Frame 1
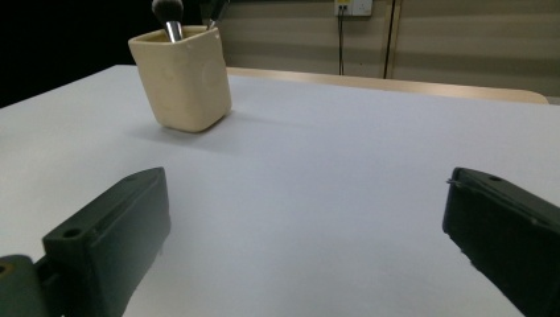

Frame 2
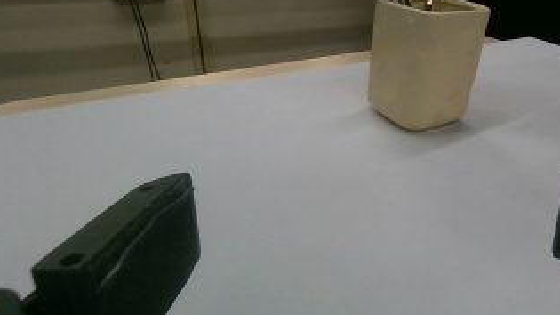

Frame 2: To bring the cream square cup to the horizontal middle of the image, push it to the left.
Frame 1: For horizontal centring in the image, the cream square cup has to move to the right.
